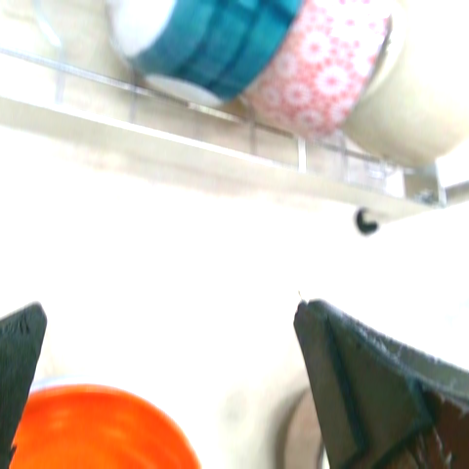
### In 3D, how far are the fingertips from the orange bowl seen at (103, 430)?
0.072 m

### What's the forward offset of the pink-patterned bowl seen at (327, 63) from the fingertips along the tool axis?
0.110 m

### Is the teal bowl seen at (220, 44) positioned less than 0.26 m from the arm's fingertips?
Yes

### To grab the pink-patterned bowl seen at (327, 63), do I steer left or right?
Right

